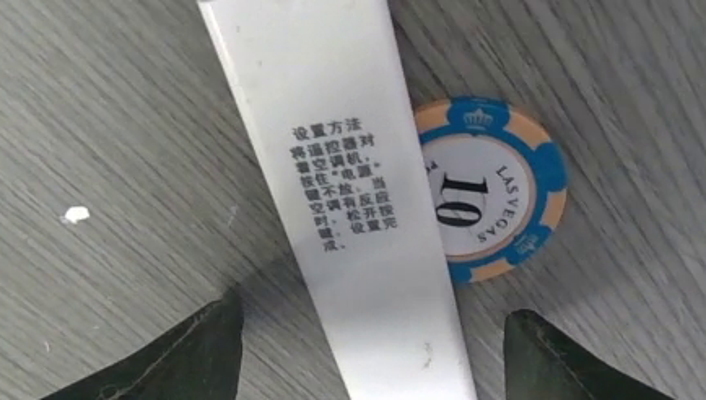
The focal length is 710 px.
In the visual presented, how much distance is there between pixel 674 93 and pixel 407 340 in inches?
2.85

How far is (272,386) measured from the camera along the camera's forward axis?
0.16 meters

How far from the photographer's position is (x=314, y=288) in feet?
0.47

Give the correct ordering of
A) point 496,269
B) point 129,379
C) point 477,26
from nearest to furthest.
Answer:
point 129,379
point 477,26
point 496,269

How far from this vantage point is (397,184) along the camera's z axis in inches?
5.05

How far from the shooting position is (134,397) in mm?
90

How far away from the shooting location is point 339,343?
15.1 cm

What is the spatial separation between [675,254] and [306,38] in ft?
0.29

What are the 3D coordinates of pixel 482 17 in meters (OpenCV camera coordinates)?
(0.021, -0.030, 0.116)

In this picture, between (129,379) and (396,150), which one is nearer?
(129,379)

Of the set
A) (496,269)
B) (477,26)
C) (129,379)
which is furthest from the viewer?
(496,269)

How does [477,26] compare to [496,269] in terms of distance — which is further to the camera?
[496,269]

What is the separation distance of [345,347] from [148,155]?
0.06m

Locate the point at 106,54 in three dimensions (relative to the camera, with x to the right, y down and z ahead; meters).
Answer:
(-0.041, -0.024, 0.121)

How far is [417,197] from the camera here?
5.11 inches

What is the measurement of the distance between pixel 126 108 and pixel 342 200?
0.136ft

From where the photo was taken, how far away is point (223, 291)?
148 mm

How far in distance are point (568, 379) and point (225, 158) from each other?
0.07 metres

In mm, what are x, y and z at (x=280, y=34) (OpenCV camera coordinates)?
(-11, -26, 113)

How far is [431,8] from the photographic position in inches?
4.56

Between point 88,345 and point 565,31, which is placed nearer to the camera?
point 565,31

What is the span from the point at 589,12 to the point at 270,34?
5.2 centimetres

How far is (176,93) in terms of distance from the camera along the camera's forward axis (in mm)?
124
